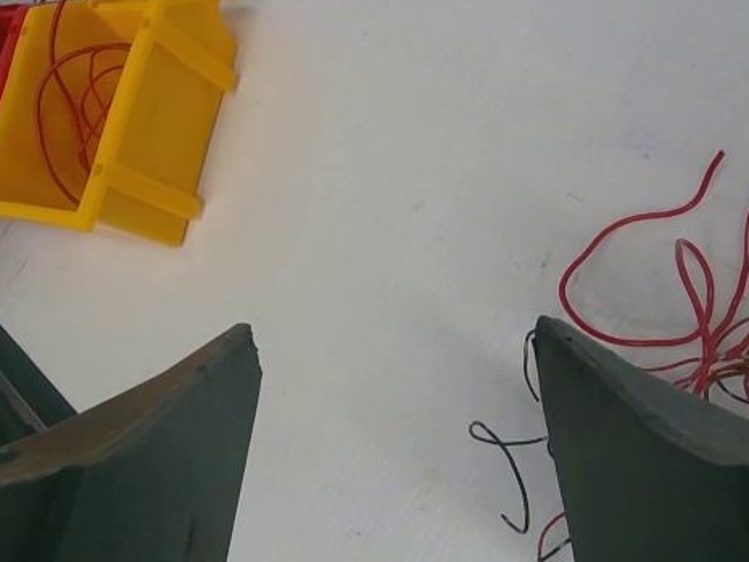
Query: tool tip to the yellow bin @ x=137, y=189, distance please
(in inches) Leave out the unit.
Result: 10.2
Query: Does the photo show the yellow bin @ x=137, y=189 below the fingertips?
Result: no
